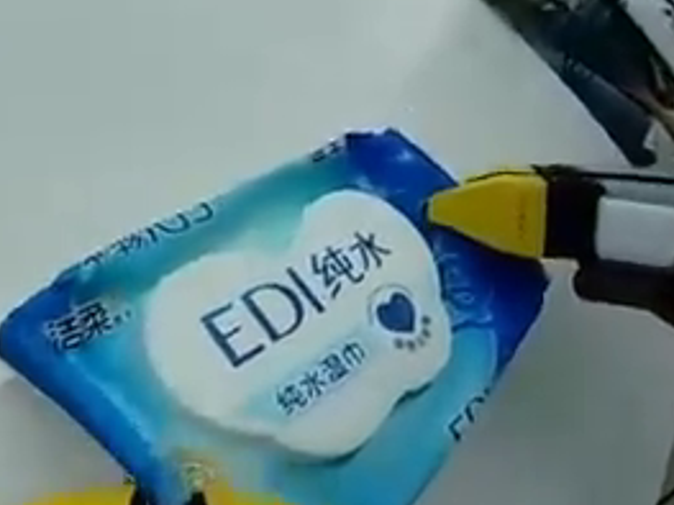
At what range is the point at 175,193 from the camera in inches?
8.27

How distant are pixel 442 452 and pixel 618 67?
1506 mm

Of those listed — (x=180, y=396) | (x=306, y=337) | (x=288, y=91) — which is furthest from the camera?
(x=288, y=91)

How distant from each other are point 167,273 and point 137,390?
0.036 meters

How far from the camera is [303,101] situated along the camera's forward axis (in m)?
0.280

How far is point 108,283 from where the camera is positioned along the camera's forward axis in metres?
0.136

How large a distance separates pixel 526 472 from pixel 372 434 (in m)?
0.128

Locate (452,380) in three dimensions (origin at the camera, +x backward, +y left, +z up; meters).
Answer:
(-0.178, -0.041, -0.042)

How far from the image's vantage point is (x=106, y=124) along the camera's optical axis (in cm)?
20.9

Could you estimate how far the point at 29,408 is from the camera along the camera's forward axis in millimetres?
142

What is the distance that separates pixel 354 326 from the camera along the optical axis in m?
0.167

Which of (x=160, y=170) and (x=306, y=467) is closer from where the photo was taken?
(x=306, y=467)

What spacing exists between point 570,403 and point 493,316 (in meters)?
0.120

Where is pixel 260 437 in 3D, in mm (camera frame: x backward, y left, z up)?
(-134, 18, -48)

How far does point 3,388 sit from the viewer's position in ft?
0.461

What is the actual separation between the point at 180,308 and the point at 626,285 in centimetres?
16.2

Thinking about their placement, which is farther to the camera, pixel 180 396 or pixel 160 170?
pixel 160 170

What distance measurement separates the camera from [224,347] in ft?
0.468

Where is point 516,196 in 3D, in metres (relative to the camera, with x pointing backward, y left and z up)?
(-0.183, -0.064, 0.019)

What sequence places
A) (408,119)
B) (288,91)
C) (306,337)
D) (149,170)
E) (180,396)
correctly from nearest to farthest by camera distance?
1. (180,396)
2. (306,337)
3. (149,170)
4. (288,91)
5. (408,119)

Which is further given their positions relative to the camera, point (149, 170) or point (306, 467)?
point (149, 170)

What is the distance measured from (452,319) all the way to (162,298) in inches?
4.02

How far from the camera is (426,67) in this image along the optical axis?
0.371 metres
